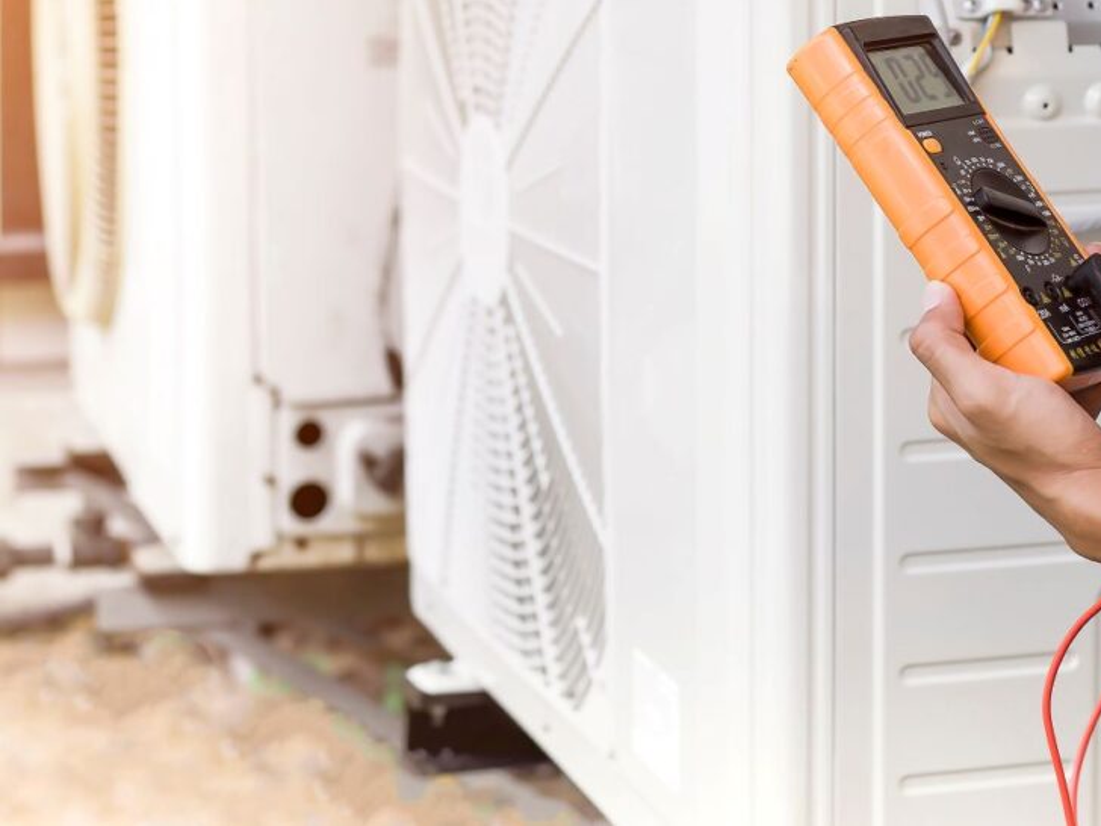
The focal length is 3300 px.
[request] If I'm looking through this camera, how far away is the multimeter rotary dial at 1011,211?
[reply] 1.37m.
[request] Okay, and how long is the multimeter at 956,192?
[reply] 0.18m.
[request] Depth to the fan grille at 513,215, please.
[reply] 1.83m.
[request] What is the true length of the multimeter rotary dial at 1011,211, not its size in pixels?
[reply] 0.06m.
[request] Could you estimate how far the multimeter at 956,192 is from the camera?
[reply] 1.38m.
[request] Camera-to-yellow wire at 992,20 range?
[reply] 1.52m.
